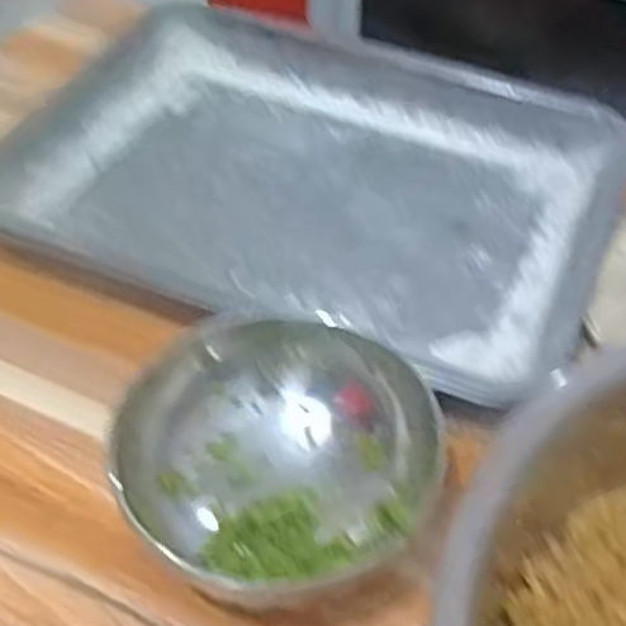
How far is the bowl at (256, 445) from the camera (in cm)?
43.2
